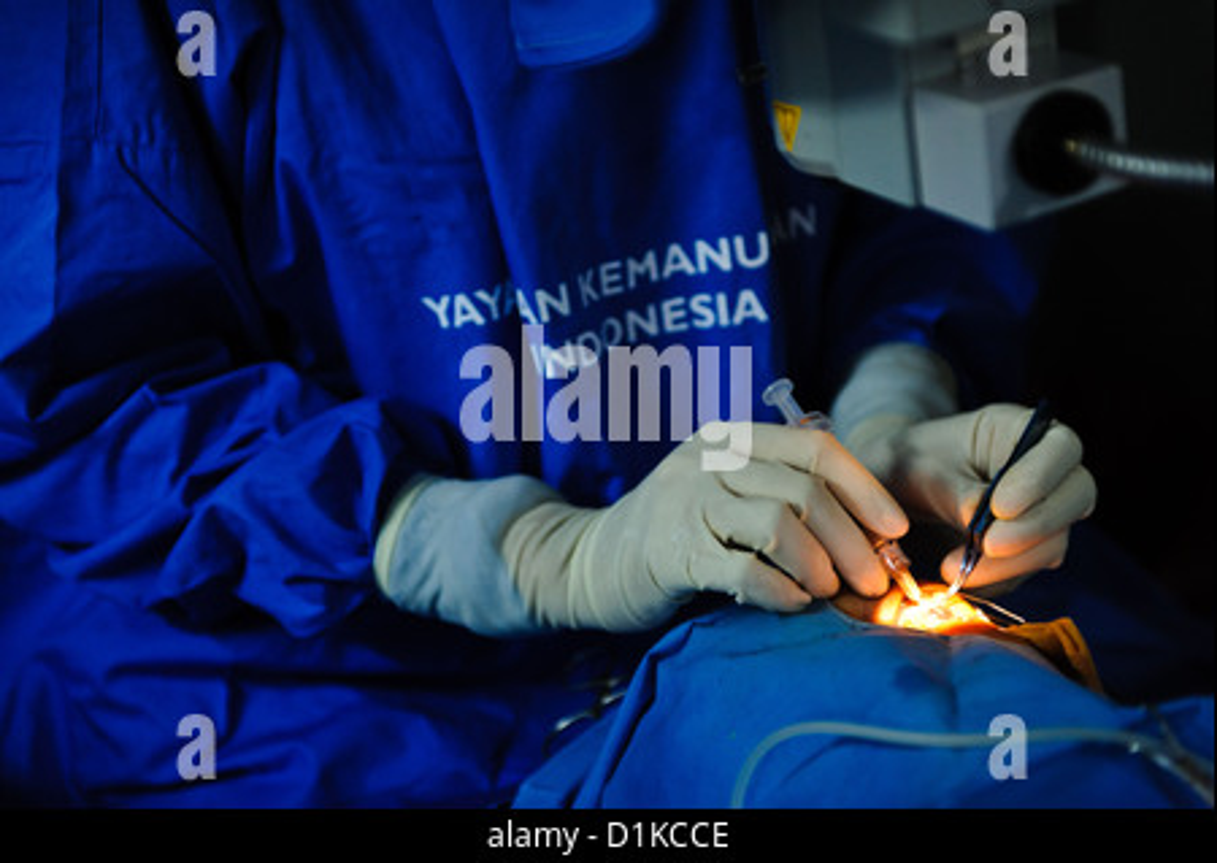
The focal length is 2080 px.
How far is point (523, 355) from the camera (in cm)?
99.6
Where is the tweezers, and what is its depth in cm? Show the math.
Location: (991, 488)
Opposite edges: (947, 593), (1045, 401)
Span in pixels = sqrt((1045 - 947)^2 + (593 - 401)^2) = 216 px
Physical span: about 9.3 cm
Distance = focal length * physical span / span in pixels = 2080 * 9.3 / 216 = 89.6 cm
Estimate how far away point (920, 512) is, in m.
0.968
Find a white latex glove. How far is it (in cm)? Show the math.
Location: (709, 534)
Opposite edges: (515, 572), (893, 501)
Span in pixels = sqrt((893 - 515)^2 + (572 - 501)^2) = 385 px
Physical span: about 16.9 cm
Distance = focal length * physical span / span in pixels = 2080 * 16.9 / 385 = 91.3 cm
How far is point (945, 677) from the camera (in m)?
0.806
